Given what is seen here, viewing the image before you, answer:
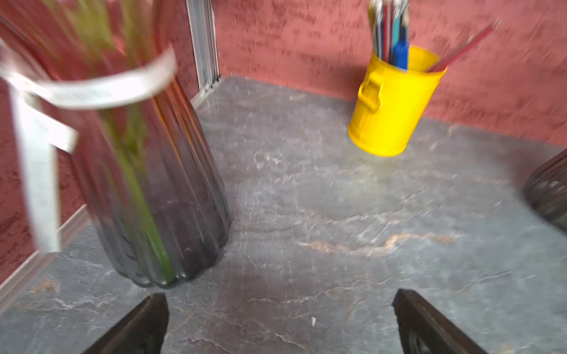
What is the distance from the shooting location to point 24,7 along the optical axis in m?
0.072

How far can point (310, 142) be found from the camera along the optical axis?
35.7 cm

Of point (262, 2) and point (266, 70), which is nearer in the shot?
point (262, 2)

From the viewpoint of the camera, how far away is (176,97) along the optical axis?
0.136 m

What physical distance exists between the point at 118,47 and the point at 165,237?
113mm

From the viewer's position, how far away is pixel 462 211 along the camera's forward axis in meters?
0.295

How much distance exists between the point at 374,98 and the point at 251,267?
0.242 m

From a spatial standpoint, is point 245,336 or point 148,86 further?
point 245,336

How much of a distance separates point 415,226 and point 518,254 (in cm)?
10.7

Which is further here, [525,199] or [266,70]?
[266,70]

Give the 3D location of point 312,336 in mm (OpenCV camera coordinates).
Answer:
(23, 118, 195)

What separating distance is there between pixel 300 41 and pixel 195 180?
1.194 ft

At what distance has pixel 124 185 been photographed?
13.5 centimetres

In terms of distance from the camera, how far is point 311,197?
288 mm

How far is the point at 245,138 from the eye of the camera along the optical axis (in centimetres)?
35.0

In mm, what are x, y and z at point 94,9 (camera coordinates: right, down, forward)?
(-65, -54, 80)

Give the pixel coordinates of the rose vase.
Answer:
[150, 177]

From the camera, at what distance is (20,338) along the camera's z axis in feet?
0.578
